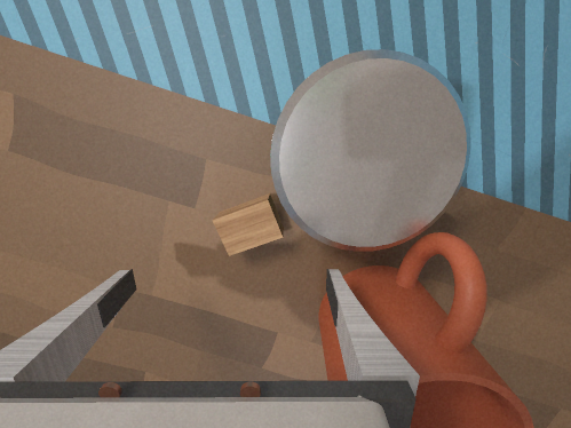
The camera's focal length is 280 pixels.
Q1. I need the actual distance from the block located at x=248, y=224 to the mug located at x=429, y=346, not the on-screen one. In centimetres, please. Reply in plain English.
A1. The distance of the block located at x=248, y=224 from the mug located at x=429, y=346 is about 9.4 cm.

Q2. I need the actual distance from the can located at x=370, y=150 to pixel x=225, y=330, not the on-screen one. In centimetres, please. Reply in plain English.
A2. The distance of the can located at x=370, y=150 from pixel x=225, y=330 is about 14.3 cm.

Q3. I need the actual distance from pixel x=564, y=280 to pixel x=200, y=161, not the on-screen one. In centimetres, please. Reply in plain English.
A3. The distance of pixel x=564, y=280 from pixel x=200, y=161 is about 22.5 cm.

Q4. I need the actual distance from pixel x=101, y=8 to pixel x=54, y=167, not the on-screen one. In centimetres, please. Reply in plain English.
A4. The distance of pixel x=101, y=8 from pixel x=54, y=167 is about 8.5 cm.

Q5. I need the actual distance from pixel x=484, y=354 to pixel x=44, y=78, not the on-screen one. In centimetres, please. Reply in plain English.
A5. The distance of pixel x=484, y=354 from pixel x=44, y=78 is about 30.3 cm.

